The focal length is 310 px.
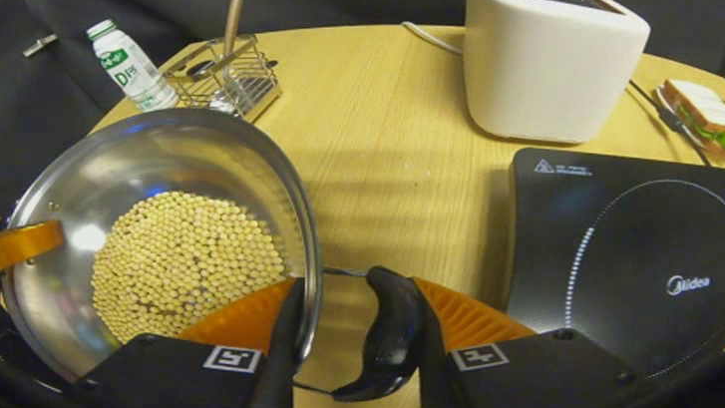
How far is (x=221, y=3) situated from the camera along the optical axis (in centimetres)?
47.2

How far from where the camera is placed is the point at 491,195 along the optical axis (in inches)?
8.66

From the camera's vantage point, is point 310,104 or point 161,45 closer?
point 310,104

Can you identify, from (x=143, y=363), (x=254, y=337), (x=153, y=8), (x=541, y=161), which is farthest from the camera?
(x=153, y=8)

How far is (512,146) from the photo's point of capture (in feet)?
0.794

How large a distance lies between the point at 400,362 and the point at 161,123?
22.0 centimetres

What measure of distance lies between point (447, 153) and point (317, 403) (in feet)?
0.795

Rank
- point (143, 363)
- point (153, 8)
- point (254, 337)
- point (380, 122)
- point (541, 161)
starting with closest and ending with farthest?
point (143, 363), point (254, 337), point (541, 161), point (380, 122), point (153, 8)

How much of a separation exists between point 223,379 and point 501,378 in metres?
0.068

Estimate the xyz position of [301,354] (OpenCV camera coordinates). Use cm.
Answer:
(-2.3, 6.7, 10.2)

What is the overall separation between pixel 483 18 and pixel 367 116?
159mm

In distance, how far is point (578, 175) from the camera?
16.3cm

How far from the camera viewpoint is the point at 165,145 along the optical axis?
18.6 centimetres

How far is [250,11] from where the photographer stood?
19.54 inches

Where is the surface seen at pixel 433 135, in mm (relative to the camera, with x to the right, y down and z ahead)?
(65, -70, 263)

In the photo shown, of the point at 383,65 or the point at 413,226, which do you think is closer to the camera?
the point at 413,226

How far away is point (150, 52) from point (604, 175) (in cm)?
94.1

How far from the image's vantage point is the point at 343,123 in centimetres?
28.9

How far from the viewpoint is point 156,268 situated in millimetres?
180

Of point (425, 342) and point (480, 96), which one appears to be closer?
point (425, 342)

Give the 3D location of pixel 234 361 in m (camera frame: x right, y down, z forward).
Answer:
(-0.034, 0.050, 0.065)

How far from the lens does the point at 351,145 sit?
272 millimetres

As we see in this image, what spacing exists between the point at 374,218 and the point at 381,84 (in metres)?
0.186
